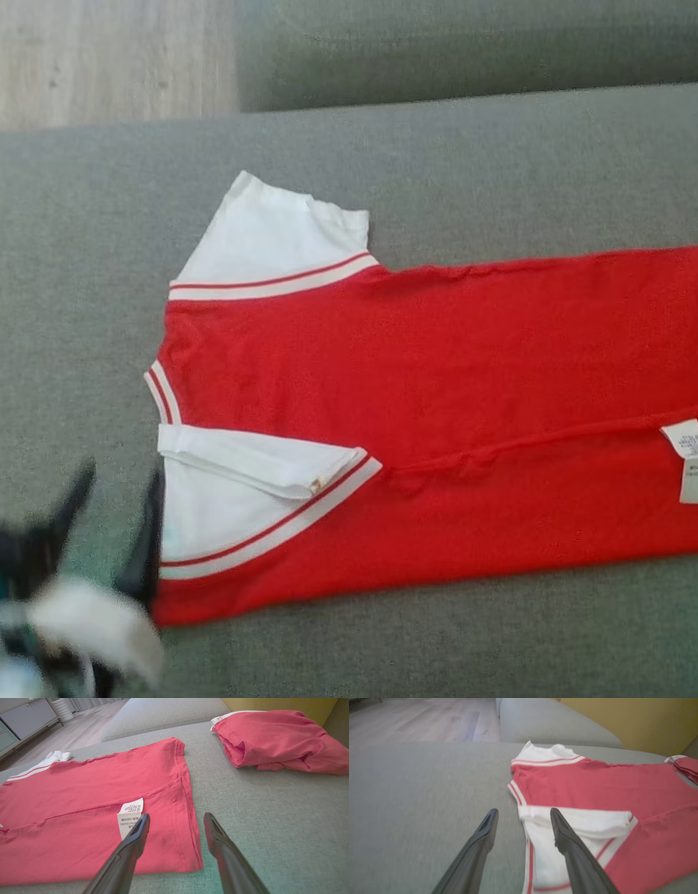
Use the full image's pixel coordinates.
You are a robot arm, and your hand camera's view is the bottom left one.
**Find the distance between the point at column 63, row 881 and the camera. Use m.**
Roughly 0.139 m.

**Which is further into the scene, the white care label at pixel column 130, row 817 or the point at column 125, row 765?**
Farther: the point at column 125, row 765

**how far is the white care label at pixel column 130, row 817 from the point at column 29, row 876 in real life
Use m.**
Estimated: 0.139 m.

**So how much further back is the point at column 31, row 805 than the point at column 29, row 876, then (m)?**
Roughly 0.069 m farther from the camera.

**For this photo, is the point at column 245, row 869 or the point at column 298, row 757 closer to the camera?**
The point at column 245, row 869 is nearer.

**In this picture, how far from the camera is the point at column 59, row 717 (m)?**
2.296 m.

